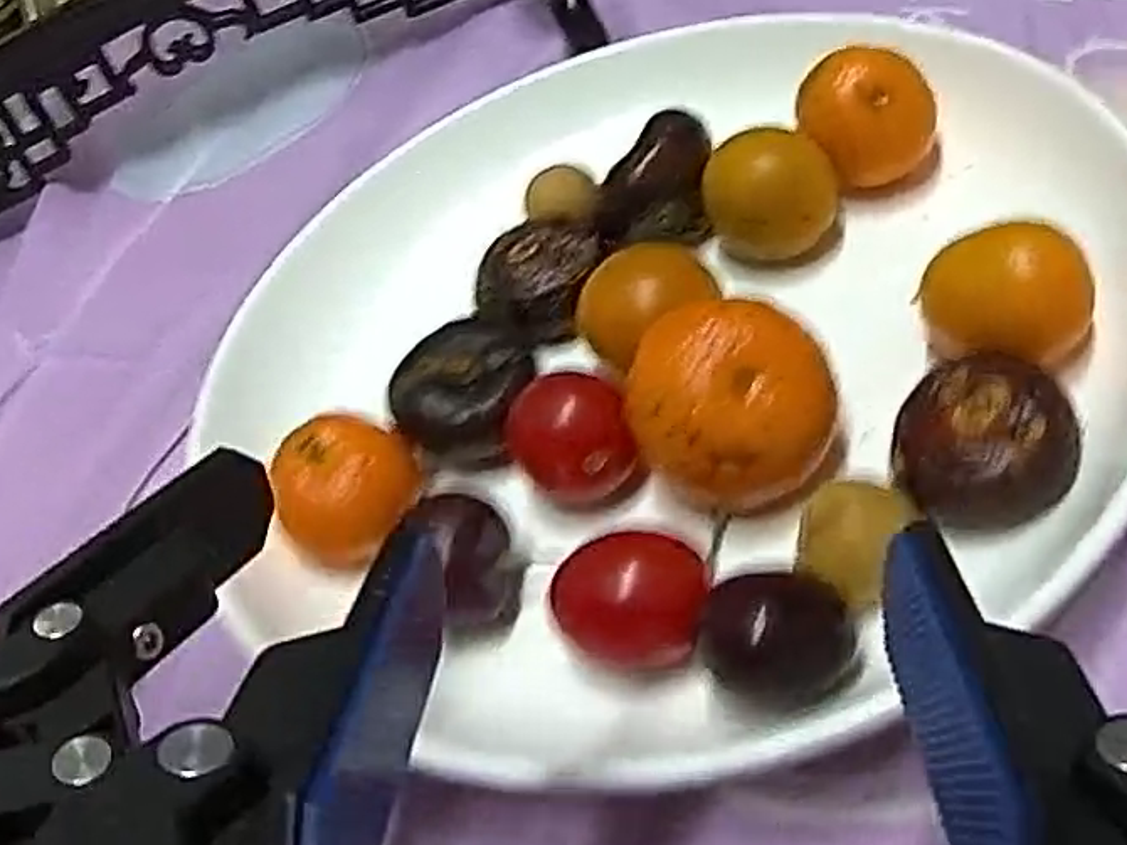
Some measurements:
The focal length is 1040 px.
- Does the big orange at (732, 401) come in wider than 2cm?
1. Yes
2. No
- 1
- Starting from the big orange at (732, 401), which way in the image do you go to reach the white plate at (1124, 199): up or down?
1. up
2. down
- 1
- Relative position in the image: is the big orange at (732, 401) right or left of the white plate at (1124, 199)?
1. left
2. right
- 1
